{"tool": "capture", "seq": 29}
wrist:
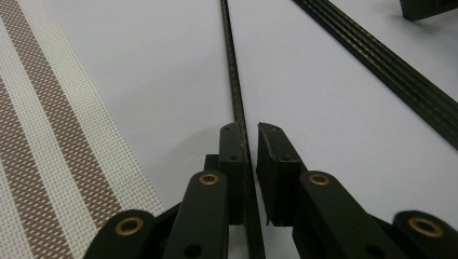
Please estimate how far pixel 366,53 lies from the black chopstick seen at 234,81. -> 87 millimetres
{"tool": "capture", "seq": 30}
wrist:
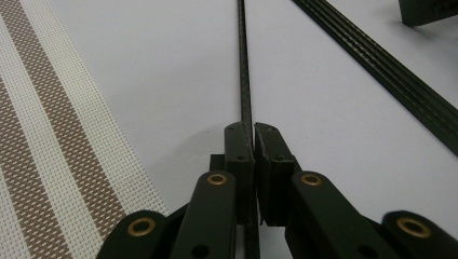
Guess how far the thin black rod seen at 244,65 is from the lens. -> 137 millimetres
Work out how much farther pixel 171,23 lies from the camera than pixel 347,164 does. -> 29 millimetres
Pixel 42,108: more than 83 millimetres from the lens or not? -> yes
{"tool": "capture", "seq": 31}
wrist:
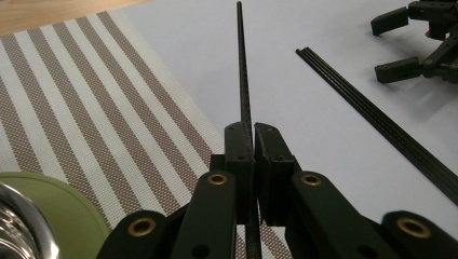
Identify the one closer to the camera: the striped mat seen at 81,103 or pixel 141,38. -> the striped mat seen at 81,103
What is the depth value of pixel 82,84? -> 212 millimetres
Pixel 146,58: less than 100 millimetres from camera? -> no
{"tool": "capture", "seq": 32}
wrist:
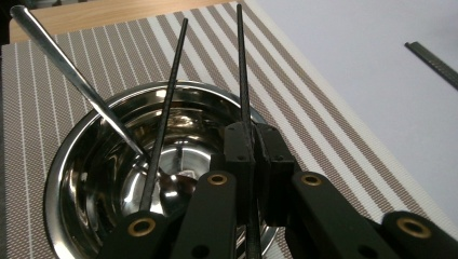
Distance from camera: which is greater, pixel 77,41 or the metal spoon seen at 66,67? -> pixel 77,41
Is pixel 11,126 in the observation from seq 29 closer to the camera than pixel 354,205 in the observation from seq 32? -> yes
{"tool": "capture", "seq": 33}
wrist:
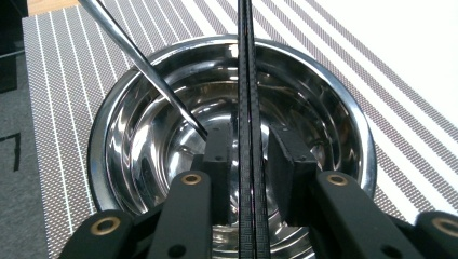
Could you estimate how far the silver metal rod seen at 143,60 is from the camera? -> 130 millimetres
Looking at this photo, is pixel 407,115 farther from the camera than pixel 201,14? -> no
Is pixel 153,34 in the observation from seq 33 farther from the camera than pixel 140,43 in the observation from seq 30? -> yes
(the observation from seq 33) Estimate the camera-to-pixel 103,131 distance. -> 113 millimetres
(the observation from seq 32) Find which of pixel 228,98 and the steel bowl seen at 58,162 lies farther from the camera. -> pixel 228,98
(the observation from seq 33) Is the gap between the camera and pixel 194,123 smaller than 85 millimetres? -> no
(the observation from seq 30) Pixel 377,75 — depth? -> 144 millimetres
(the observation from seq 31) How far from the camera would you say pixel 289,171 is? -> 75 millimetres
